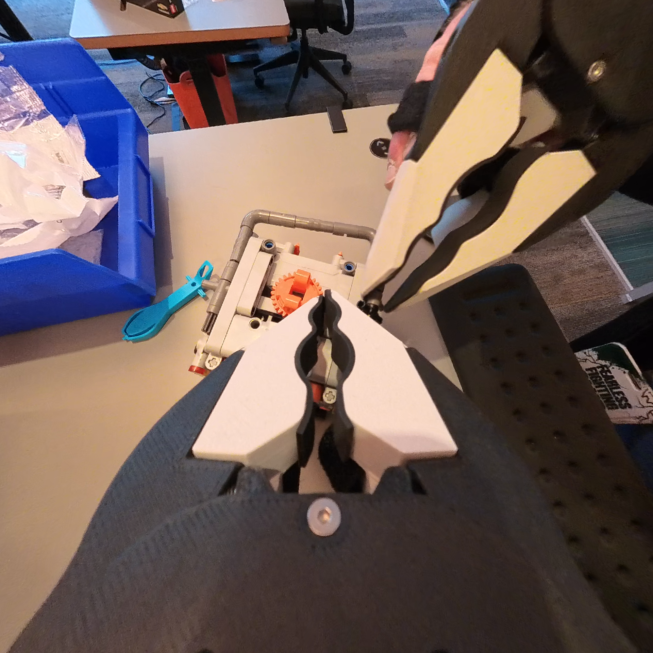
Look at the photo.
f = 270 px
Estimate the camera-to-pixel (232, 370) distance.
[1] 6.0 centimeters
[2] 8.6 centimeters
[2] 8.6 centimeters
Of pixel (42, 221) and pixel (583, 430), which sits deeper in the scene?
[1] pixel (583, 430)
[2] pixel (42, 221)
[1] pixel (583, 430)
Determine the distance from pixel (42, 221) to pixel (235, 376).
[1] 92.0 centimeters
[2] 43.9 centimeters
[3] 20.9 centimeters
[3] 20.9 centimeters
